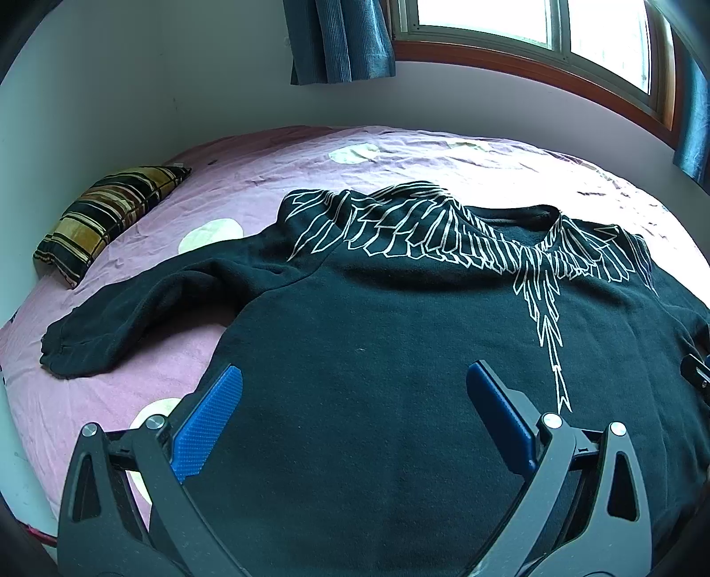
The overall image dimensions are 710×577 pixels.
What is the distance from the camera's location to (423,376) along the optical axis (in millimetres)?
180

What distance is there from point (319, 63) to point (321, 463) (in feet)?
2.303

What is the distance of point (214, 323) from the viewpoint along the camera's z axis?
23.0 centimetres

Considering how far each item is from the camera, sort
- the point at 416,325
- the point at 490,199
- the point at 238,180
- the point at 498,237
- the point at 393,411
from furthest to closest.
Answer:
1. the point at 238,180
2. the point at 490,199
3. the point at 498,237
4. the point at 416,325
5. the point at 393,411

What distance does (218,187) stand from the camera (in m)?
0.456

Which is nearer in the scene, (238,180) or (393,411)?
(393,411)

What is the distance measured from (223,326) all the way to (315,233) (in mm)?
131

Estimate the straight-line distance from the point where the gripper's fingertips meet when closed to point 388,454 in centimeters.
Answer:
6.9

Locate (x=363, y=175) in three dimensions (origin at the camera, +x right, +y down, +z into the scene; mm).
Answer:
(17, -190, 430)

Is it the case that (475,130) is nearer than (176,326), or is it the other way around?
(176,326)

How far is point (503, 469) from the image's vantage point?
12.4 cm

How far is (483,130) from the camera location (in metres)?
0.617

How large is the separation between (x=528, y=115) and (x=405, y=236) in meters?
0.668

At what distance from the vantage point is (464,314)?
214mm

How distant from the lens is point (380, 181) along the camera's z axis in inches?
16.15

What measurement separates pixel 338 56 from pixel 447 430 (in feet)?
2.248

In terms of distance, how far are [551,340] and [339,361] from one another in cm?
17.9

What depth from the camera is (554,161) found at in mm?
454

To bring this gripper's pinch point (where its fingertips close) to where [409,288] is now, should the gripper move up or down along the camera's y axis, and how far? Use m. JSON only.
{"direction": "up", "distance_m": 0.036}

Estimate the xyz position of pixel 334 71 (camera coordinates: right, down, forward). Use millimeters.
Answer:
(-43, -493, 471)

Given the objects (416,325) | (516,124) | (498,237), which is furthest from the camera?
(516,124)

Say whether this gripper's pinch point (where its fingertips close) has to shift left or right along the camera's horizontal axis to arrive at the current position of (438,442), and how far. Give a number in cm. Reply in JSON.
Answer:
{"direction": "right", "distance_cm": 5.3}

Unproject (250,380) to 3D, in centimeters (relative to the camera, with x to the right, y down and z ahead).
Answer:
(-7.3, 6.4, 17.8)

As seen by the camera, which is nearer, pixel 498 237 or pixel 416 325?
pixel 416 325

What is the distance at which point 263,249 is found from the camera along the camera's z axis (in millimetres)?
291

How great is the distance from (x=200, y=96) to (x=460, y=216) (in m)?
0.990

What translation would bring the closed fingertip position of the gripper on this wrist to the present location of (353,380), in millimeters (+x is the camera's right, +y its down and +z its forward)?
(1, 27, 50)
